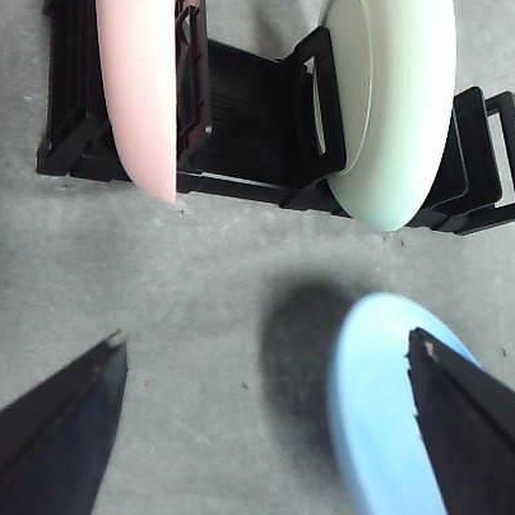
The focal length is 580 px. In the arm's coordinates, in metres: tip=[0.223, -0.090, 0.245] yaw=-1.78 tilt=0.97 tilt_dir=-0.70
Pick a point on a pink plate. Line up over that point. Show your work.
Pink plate: pixel (138, 43)
Where the gripper would land: (15, 436)
Offset right in the picture ≈ -0.017 m (as if seen from straight overhead; perspective puts the point's pixel right of the landing spot)
Offset up in the picture ≈ 0.124 m
Picture right, in the arm's axes = (cos(yaw), sin(yaw)) = (cos(-1.78), sin(-1.78)) = (-0.208, -0.978)
Picture up, in the arm's axes = (-sin(yaw), cos(yaw)) = (0.978, -0.208)
Move = offset right × picture right + offset up × picture up = -0.017 × (-0.208, -0.978) + 0.124 × (0.978, -0.208) = (0.125, -0.009) m
Target = tip + move = (0.223, -0.090) + (0.125, -0.009) = (0.348, -0.099) m
Length of the move = √(0.125² + (-0.009)²) = 0.125 m
Lined up before the move (within 0.02 m)? 0.125 ≥ 0.02, so no
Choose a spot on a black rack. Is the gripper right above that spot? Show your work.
Black rack: pixel (259, 119)
Where the gripper would land: (15, 436)
Offset right in the picture ≈ 0.129 m
Offset up in the picture ≈ 0.228 m
Picture right, in the arm's axes = (cos(yaw), sin(yaw)) = (cos(-1.78), sin(-1.78)) = (-0.208, -0.978)
Picture up, in the arm's axes = (-sin(yaw), cos(yaw)) = (0.978, -0.208)
Move = offset right × picture right + offset up × picture up = 0.129 × (-0.208, -0.978) + 0.228 × (0.978, -0.208) = (0.196, -0.174) m
Target = tip + move = (0.223, -0.090) + (0.196, -0.174) = (0.419, -0.264) m
Length of the move = √(0.196² + (-0.174)²) = 0.262 m
Lined up (within 0.02 m)? 0.262 ≥ 0.02, so no
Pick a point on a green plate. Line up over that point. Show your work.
Green plate: pixel (393, 61)
Where the gripper would land: (15, 436)
Offset right in the picture ≈ 0.117 m
Offset up in the picture ≈ 0.176 m
Picture right, in the arm's axes = (cos(yaw), sin(yaw)) = (cos(-1.78), sin(-1.78)) = (-0.208, -0.978)
Picture up, in the arm's axes = (-sin(yaw), cos(yaw)) = (0.978, -0.208)
Move = offset right × picture right + offset up × picture up = 0.117 × (-0.208, -0.978) + 0.176 × (0.978, -0.208) = (0.148, -0.151) m
Target = tip + move = (0.223, -0.090) + (0.148, -0.151) = (0.371, -0.241) m
Length of the move = √(0.148² + (-0.151)²) = 0.211 m
Lined up before the move (within 0.02 m)? 0.211 ≥ 0.02, so no
